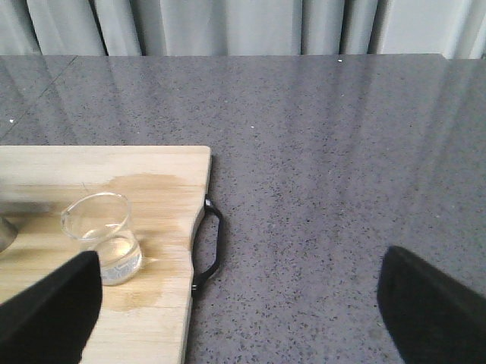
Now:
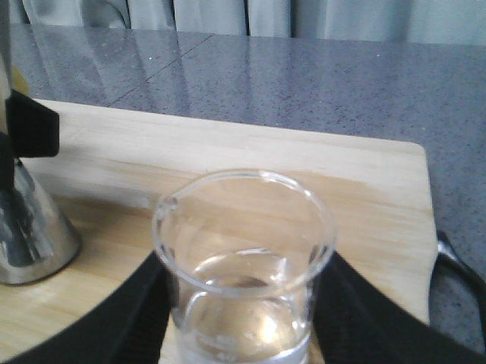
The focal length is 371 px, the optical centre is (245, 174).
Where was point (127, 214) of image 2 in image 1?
[37, 217]
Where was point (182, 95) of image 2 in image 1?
[58, 123]
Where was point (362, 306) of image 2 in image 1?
on the gripper
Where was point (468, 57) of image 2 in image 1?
[262, 67]
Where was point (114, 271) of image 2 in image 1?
[38, 247]
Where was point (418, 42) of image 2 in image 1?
[234, 55]
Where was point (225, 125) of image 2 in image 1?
[92, 148]
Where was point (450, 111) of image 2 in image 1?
[239, 115]
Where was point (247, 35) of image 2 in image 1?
[106, 55]
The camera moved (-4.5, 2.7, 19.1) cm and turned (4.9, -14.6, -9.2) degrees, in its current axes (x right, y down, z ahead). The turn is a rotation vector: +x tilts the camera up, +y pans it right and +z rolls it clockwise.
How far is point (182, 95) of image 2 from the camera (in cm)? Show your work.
Same point in image 1: (58, 123)
Lens distortion: small
With the camera's turn undone = (58, 123) rotated by (-4.9, 14.6, 9.2) degrees = (173, 139)
Shift in y = 139 - 95 = 44 px
Pixels from centre = 139 - 174 = -35 px
Depth = (focal length × move down - pixels from centre × move ahead) / shift = (371 × 2.7 - (-35) × 19.1) / 44 = (1001.7 - (-668.5)) / 44 = 1670.2 / 44 = 38.0 cm
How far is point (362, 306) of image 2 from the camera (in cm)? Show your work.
Same point in image 1: it moves with the camera, so can't triangulate
Estimated depth ≈ 8.1 cm
